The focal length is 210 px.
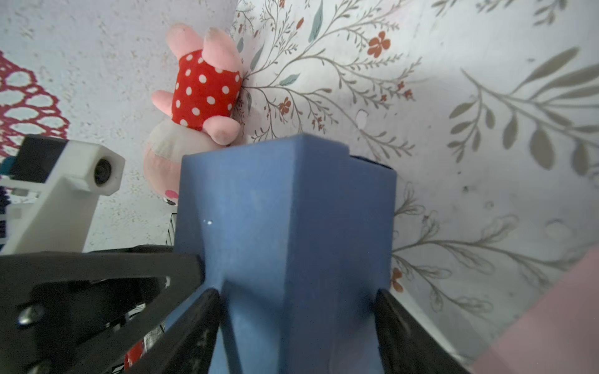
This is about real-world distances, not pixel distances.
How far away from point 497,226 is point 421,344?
0.056 meters

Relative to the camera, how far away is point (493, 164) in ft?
0.286

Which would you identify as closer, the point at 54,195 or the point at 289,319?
the point at 289,319

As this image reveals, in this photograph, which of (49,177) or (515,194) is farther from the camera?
(49,177)

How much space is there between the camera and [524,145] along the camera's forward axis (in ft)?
0.265

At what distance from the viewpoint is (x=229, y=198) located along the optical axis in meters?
0.095

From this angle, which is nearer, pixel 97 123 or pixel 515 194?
pixel 515 194

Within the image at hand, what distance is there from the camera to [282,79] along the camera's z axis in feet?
0.658

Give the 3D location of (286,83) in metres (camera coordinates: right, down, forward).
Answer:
(-0.010, -0.087, 0.196)

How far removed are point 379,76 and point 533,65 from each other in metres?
0.065

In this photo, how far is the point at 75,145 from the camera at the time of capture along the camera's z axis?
0.413ft

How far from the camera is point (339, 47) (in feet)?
0.499

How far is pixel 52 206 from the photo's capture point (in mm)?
114

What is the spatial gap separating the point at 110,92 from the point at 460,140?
45.0 cm

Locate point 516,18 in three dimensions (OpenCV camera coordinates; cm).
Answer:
(9.0, -6.3, 8.5)

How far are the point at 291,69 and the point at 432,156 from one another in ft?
0.470

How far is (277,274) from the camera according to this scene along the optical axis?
2.77 inches

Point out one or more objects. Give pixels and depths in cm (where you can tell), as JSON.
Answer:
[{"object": "paper", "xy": [551, 324]}, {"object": "red dotted dress", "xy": [201, 94], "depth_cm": 22.2}]
